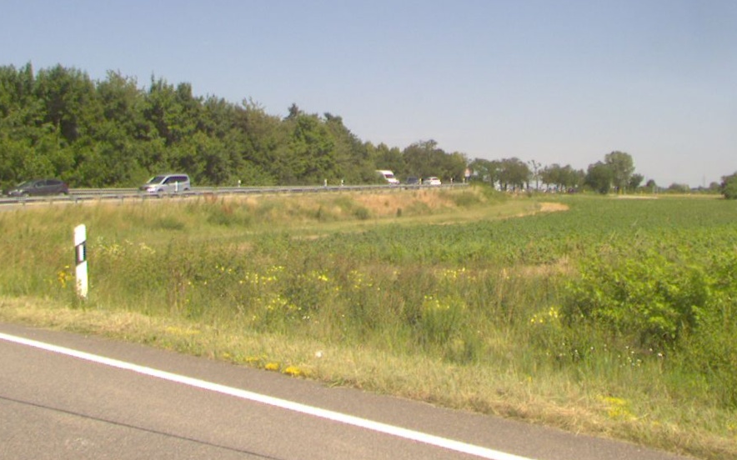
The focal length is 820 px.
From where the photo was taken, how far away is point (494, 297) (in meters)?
10.7

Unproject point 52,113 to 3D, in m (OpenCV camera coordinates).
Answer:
(-27.15, -9.61, 69.09)

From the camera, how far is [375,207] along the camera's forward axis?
7107 cm

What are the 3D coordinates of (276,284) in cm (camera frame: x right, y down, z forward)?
(-142, 79, 1257)

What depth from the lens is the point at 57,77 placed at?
65.3 meters

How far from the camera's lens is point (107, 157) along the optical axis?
64.4 metres

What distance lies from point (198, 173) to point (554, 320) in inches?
2645

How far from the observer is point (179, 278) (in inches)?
509

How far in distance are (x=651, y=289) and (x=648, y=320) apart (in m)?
0.89

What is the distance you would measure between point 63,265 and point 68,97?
183ft

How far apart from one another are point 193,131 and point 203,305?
2476 inches

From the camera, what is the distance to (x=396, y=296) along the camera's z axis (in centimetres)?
1003

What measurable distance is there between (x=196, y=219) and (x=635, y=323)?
41.1 metres

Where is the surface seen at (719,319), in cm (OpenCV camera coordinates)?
(355, 86, 844)

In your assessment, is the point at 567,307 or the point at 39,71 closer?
the point at 567,307

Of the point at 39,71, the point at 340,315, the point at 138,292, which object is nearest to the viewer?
the point at 340,315

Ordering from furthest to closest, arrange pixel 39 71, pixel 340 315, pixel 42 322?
pixel 39 71, pixel 340 315, pixel 42 322

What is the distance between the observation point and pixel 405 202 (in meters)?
76.5

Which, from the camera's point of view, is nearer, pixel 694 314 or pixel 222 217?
pixel 694 314

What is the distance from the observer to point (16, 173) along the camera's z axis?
57118mm

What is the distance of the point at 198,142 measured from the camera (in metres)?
73.0

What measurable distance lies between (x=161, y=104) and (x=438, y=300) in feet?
216

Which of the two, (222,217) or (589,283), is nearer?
(589,283)
